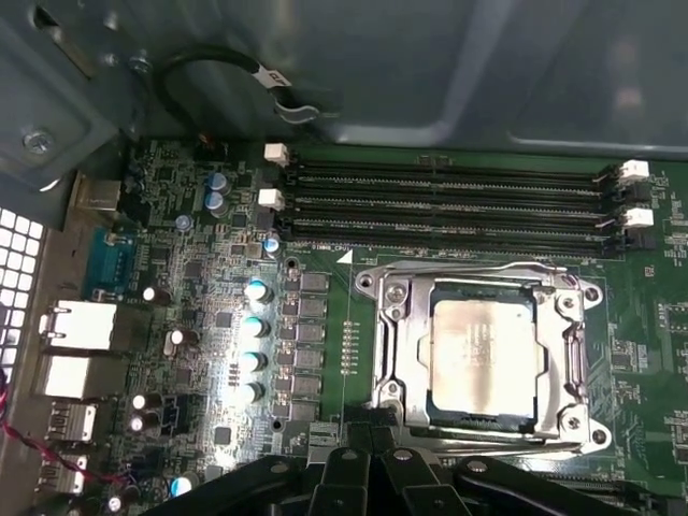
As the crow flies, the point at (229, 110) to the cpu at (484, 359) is 15 centimeters.
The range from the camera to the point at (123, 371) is 17 centimeters.
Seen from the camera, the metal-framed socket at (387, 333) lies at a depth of 17 centimeters.
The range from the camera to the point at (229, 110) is 18 centimeters.
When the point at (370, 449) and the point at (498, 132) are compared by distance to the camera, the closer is the point at (370, 449).
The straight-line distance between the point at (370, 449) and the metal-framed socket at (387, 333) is 6 centimeters.
